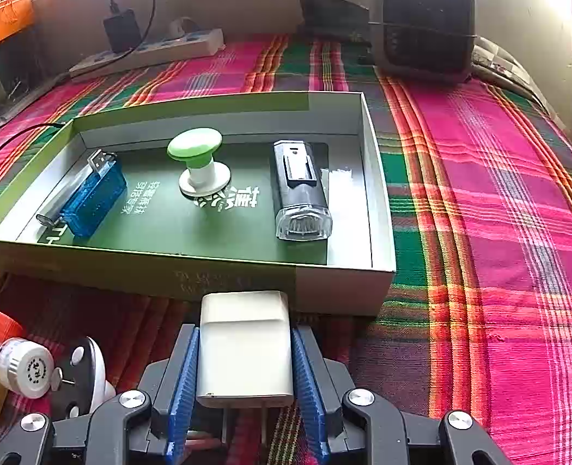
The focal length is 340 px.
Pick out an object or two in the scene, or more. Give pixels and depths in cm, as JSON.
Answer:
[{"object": "green box", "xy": [184, 275], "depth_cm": 13.5}, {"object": "white charger", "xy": [244, 349], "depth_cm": 10.8}]

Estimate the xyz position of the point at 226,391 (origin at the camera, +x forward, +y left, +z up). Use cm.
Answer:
(9.7, 1.8, -5.0)

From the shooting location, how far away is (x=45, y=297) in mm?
156

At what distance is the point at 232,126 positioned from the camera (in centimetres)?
24.1

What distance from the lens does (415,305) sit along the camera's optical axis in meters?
0.147

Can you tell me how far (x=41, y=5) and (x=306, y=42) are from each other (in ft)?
1.776

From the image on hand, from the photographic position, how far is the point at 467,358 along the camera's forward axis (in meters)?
0.126

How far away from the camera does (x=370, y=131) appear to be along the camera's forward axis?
184mm

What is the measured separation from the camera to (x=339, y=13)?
42.0 centimetres

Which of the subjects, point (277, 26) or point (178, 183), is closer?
point (178, 183)

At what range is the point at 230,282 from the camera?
0.441 feet

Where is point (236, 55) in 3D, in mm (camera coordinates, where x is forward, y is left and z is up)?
(411, 60, 243)

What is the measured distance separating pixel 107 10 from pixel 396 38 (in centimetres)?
50.8

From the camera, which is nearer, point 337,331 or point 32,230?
point 337,331

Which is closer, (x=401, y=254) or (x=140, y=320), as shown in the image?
(x=140, y=320)

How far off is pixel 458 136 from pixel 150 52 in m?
0.423

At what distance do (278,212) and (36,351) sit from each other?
0.139 metres

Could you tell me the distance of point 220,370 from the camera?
4.00 inches
